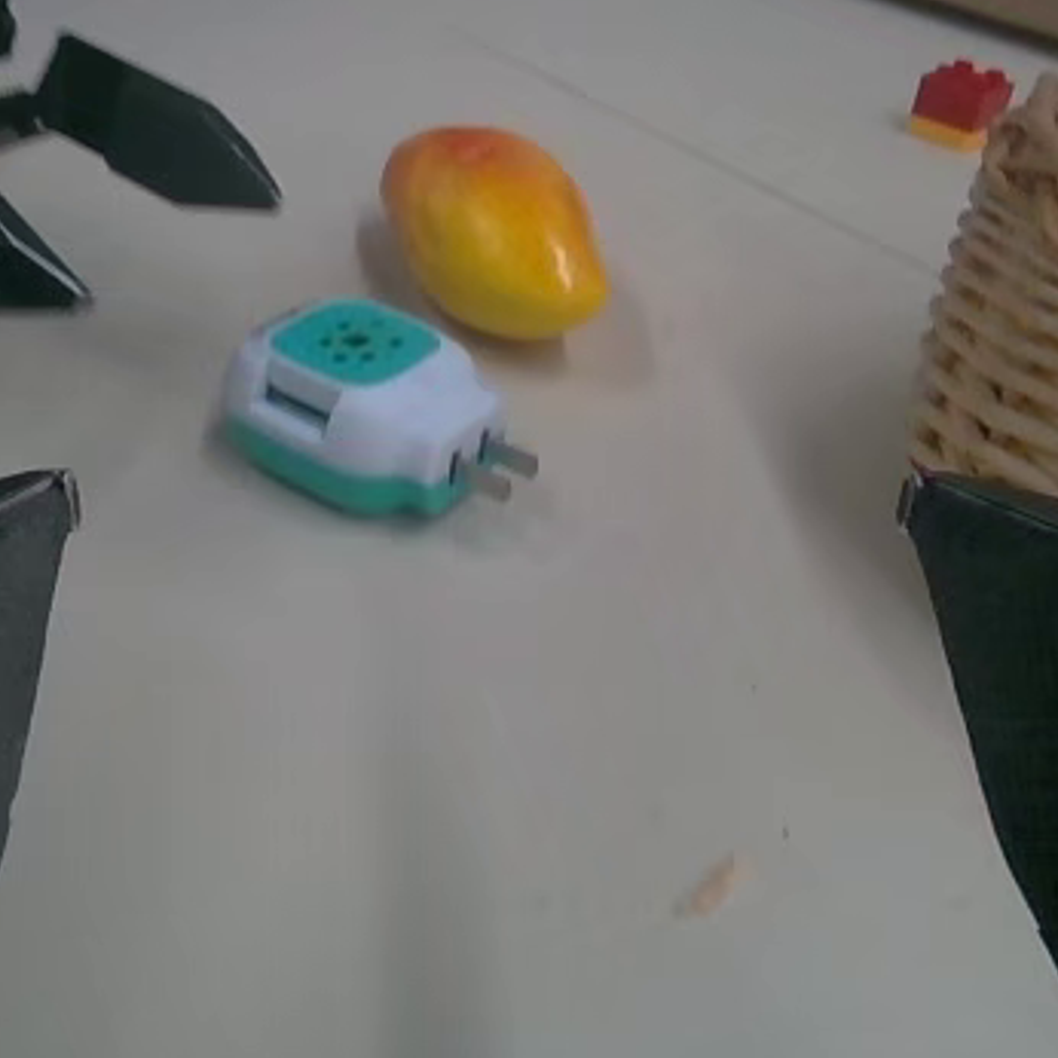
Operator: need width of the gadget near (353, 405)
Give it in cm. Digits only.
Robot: 7.0
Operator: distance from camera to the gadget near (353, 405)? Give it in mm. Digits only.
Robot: 270
